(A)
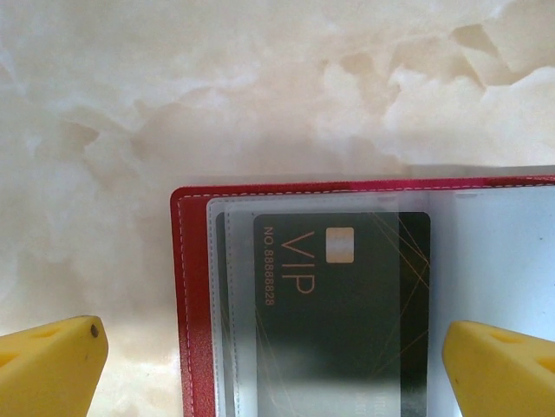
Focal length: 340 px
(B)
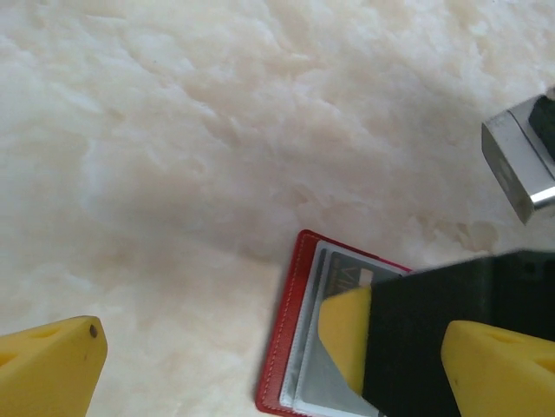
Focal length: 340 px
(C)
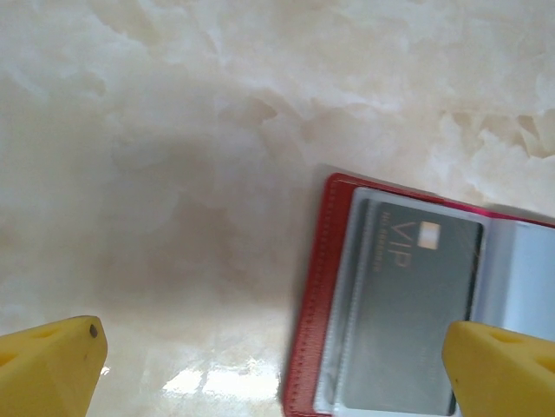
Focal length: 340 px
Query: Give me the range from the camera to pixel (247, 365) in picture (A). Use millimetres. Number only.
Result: 114
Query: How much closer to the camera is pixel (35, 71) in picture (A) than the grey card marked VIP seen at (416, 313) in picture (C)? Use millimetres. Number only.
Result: 29
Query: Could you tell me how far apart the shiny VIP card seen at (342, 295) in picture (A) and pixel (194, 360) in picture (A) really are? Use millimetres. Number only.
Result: 57
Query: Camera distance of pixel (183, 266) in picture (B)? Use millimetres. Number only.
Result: 191
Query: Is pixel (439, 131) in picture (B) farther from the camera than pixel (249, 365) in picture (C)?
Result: yes
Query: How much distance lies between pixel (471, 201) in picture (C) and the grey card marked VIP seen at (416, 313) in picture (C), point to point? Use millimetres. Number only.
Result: 61
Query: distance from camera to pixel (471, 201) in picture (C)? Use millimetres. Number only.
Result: 162
